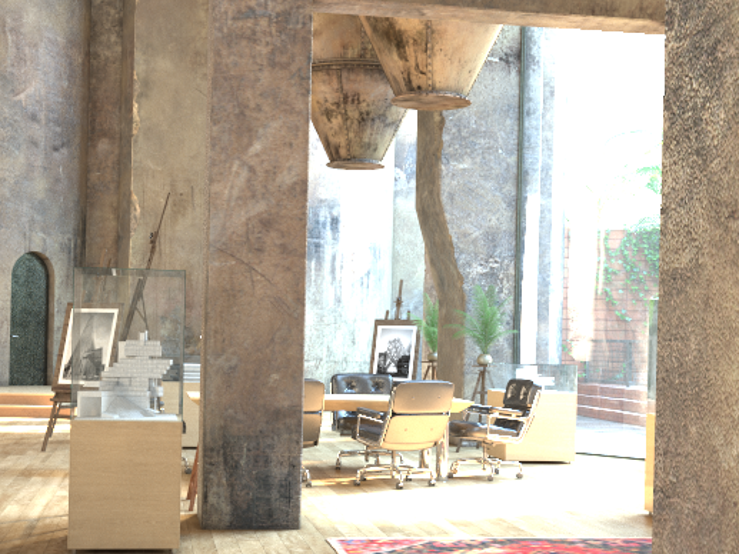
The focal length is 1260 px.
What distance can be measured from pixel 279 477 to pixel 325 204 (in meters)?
14.2

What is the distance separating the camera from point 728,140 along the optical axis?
114 centimetres

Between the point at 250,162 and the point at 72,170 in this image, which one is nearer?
the point at 250,162

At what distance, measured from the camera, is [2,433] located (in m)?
14.9

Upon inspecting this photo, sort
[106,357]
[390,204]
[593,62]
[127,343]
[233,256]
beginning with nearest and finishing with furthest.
[233,256], [593,62], [390,204], [127,343], [106,357]

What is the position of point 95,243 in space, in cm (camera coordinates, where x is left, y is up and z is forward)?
(496, 60, 2271)

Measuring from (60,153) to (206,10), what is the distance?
786 cm

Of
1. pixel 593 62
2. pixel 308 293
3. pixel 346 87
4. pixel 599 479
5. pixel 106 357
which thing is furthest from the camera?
pixel 106 357

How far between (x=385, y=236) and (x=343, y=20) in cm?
694

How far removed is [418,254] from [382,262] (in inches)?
44.4

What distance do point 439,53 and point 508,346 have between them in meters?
3.86

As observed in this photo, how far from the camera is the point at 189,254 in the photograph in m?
14.6

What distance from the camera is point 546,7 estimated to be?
820cm

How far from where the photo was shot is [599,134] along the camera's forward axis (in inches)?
1687

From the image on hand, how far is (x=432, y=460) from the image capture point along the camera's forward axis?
41.8ft

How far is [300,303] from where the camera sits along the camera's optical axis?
7834 millimetres

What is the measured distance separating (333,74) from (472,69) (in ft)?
14.6

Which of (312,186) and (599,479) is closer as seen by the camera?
(599,479)

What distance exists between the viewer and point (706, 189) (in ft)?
3.87

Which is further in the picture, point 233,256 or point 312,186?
point 312,186

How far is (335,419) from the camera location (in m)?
11.9

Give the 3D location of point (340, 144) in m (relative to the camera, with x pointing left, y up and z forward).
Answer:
(0.39, 1.79, 17.25)

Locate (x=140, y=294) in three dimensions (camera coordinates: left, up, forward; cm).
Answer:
(1076, -86, 5902)
